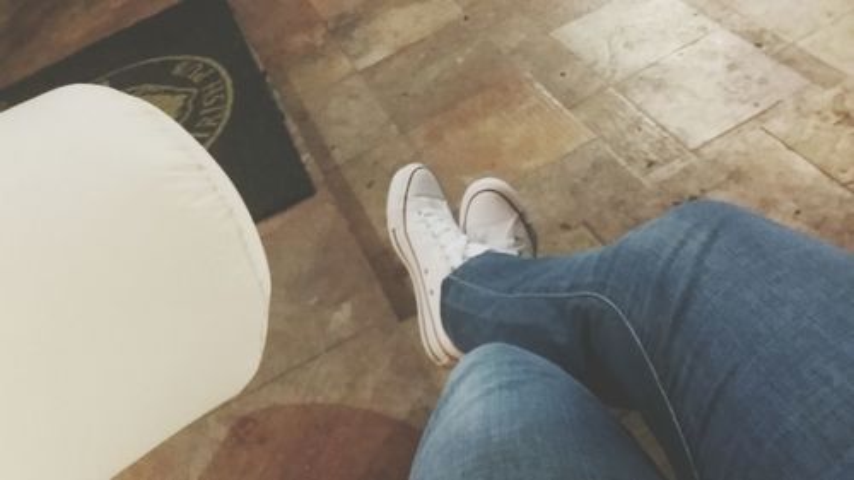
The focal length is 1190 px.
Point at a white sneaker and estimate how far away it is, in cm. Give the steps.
Position in the image: (427, 250)
Edges: (414, 164), (446, 364)
Size in the image = √((446 - 414)² + (364 - 164)²) = 203 px
True size ≈ 24.8 cm
Depth = focal length · true size / size in the image = 1190 · 24.8 / 203 = 145.4 cm
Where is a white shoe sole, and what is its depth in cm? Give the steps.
Position in the image: (414, 269)
Edges: (395, 175), (439, 364)
Size in the image = √((439 - 395)² + (364 - 175)²) = 194 px
True size ≈ 24.1 cm
Depth = focal length · true size / size in the image = 1190 · 24.1 / 194 = 147.8 cm
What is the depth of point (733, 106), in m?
1.513
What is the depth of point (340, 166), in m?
1.657
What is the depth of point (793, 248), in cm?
101.6
